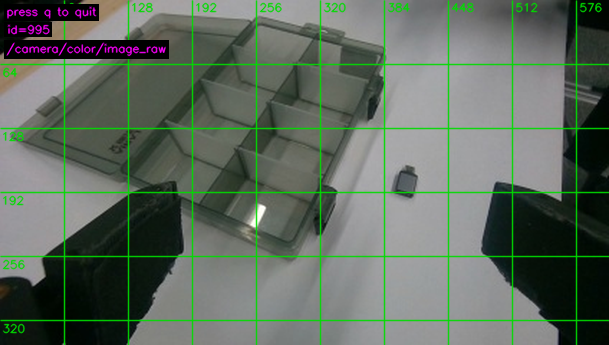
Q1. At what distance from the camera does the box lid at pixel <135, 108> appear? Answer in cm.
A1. about 28.8 centimetres

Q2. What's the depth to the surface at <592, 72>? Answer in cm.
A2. about 112.3 centimetres

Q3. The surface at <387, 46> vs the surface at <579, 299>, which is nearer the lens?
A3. the surface at <579, 299>

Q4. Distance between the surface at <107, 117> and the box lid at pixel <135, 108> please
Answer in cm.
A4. about 2.5 centimetres

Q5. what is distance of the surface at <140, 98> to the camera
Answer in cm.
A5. about 29.5 centimetres

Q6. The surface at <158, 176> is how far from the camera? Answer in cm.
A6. about 25.1 centimetres

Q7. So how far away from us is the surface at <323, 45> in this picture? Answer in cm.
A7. about 29.1 centimetres

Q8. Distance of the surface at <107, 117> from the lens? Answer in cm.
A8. about 28.1 centimetres

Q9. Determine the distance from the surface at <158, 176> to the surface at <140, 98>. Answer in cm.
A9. about 9.4 centimetres

